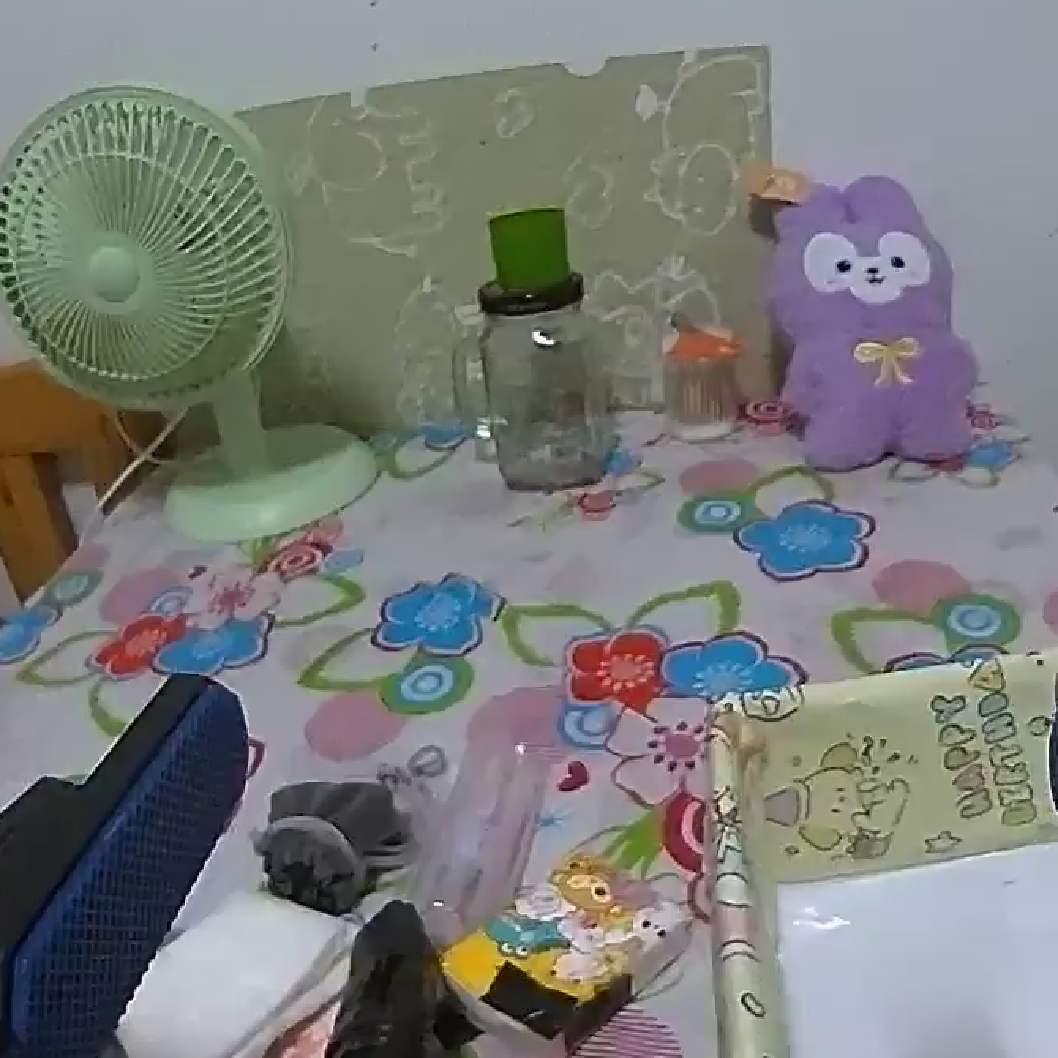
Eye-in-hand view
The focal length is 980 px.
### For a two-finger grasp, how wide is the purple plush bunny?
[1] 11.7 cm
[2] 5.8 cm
[1] 11.7 cm

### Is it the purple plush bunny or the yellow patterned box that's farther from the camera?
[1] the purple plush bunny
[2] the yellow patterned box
[1] the purple plush bunny

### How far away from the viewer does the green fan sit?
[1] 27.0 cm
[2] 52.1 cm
[2] 52.1 cm

